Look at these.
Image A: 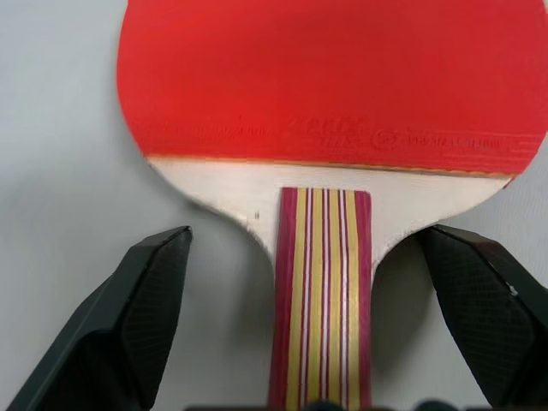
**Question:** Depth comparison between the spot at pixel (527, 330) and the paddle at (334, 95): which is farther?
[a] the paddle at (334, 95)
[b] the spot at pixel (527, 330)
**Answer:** [a] the paddle at (334, 95)

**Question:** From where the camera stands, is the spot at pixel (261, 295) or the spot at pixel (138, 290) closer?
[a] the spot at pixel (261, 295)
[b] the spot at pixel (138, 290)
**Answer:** [b] the spot at pixel (138, 290)

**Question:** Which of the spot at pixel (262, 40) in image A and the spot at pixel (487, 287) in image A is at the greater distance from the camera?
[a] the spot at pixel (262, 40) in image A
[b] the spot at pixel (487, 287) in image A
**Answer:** [a] the spot at pixel (262, 40) in image A

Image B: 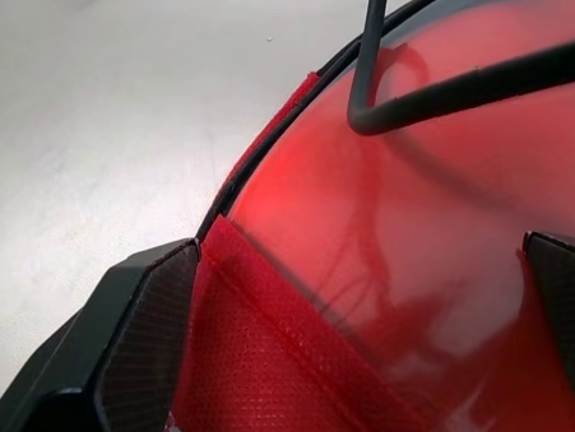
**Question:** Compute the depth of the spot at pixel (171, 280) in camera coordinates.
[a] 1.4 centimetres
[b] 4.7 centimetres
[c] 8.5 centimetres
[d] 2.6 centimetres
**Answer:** [c] 8.5 centimetres

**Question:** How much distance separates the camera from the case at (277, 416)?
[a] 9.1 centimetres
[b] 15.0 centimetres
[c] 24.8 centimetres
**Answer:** [a] 9.1 centimetres

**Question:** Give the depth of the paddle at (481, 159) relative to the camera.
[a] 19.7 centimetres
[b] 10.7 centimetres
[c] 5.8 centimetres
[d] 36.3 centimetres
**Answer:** [b] 10.7 centimetres

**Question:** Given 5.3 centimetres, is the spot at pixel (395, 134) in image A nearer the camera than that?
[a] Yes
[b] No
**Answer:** [b] No

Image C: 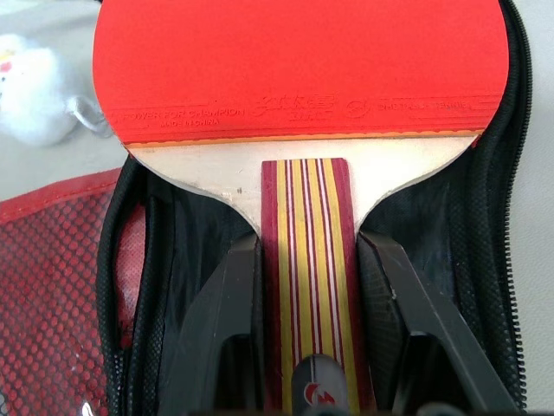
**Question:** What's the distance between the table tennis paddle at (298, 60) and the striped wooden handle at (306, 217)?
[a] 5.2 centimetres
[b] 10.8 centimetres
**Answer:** [a] 5.2 centimetres

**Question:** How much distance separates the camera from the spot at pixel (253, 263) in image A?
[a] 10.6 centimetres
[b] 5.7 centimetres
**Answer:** [a] 10.6 centimetres

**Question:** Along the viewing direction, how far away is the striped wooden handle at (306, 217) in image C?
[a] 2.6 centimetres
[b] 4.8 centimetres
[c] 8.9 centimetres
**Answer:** [c] 8.9 centimetres

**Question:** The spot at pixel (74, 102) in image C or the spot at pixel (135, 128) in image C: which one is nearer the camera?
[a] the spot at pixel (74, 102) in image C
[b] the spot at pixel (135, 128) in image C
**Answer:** [b] the spot at pixel (135, 128) in image C

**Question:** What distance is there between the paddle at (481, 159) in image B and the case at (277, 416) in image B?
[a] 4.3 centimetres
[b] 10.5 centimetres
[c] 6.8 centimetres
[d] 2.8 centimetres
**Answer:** [c] 6.8 centimetres

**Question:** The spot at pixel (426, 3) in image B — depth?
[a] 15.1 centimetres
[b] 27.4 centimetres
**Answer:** [a] 15.1 centimetres

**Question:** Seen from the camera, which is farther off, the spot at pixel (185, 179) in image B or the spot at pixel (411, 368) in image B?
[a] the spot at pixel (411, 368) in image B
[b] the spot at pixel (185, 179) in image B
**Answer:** [b] the spot at pixel (185, 179) in image B

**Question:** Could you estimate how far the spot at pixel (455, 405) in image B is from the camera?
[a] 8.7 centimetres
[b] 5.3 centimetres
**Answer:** [a] 8.7 centimetres

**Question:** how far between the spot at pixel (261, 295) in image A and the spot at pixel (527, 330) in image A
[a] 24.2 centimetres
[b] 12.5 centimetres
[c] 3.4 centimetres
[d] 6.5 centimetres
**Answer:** [d] 6.5 centimetres

